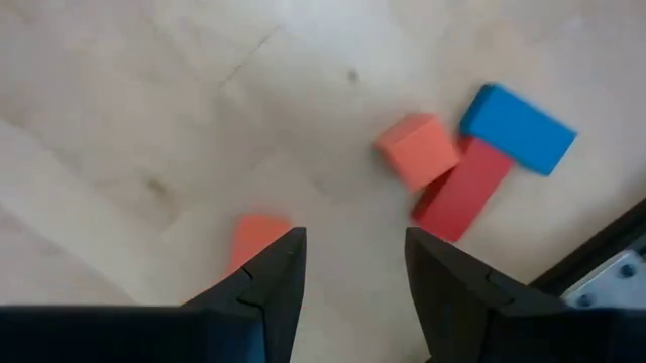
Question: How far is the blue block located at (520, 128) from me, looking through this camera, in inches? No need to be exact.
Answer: 7

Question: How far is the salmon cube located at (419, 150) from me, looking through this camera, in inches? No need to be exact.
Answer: 6

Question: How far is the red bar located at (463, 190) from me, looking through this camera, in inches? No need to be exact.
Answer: 7

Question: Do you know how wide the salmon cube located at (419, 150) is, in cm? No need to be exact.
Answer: 3

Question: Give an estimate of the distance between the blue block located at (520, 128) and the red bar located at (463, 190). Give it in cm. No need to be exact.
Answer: 4

